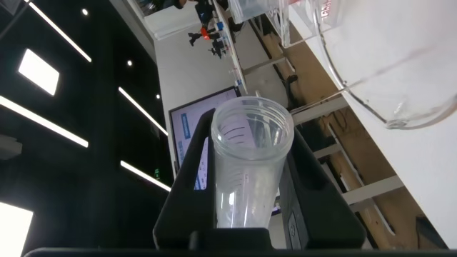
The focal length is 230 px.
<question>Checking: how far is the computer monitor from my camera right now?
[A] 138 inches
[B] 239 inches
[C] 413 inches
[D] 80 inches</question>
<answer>[A] 138 inches</answer>
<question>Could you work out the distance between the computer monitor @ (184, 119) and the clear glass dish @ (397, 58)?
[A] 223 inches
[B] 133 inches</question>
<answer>[B] 133 inches</answer>
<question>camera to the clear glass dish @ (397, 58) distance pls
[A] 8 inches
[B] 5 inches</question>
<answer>[A] 8 inches</answer>
